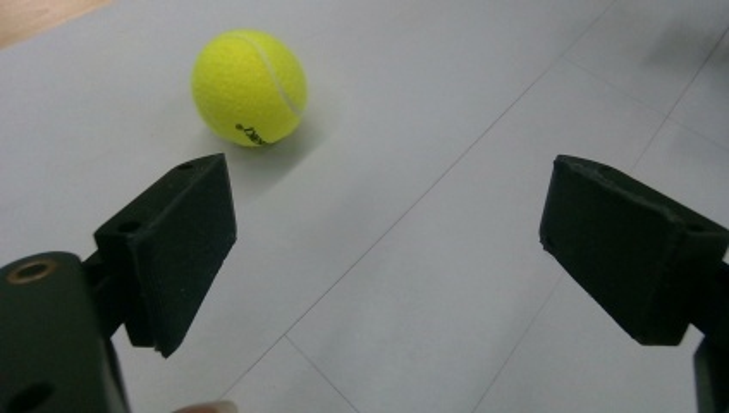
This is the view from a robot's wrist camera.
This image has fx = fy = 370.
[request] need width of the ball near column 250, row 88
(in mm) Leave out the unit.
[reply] 63
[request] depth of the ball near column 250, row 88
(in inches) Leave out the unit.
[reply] 7.7
